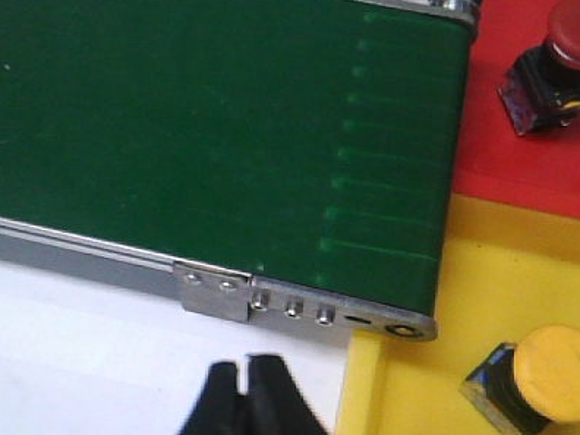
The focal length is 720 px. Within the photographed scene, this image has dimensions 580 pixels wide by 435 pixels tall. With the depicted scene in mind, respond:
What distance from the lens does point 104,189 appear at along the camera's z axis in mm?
310

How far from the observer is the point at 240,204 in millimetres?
312

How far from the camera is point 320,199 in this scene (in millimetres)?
316

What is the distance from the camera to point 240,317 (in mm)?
355

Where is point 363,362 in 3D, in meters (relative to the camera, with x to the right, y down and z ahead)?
(0.033, 0.066, 0.331)

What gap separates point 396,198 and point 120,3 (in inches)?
6.39

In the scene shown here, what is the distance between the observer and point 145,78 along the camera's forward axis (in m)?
0.333

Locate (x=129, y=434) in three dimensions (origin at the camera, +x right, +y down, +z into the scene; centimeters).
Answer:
(-7.7, 10.3, 34.0)

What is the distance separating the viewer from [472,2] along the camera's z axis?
1.186 feet

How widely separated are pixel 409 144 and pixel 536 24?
0.552 feet

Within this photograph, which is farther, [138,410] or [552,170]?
[552,170]

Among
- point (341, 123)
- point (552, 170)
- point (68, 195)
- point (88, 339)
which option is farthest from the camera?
point (552, 170)

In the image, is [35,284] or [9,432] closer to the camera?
[9,432]

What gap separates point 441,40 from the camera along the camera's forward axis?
1.151 ft

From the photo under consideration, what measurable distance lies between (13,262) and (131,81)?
0.117 meters

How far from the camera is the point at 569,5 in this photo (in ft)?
1.161

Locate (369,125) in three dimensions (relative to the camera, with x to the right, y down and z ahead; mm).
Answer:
(36, -42, 332)

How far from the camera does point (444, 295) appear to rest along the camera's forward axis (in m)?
0.376

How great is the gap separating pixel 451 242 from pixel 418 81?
92 millimetres

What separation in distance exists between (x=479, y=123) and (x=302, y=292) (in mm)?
173

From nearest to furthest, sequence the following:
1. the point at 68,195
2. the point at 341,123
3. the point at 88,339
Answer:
the point at 68,195, the point at 341,123, the point at 88,339

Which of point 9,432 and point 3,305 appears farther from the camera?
point 3,305

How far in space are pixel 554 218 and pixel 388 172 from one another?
0.318 ft
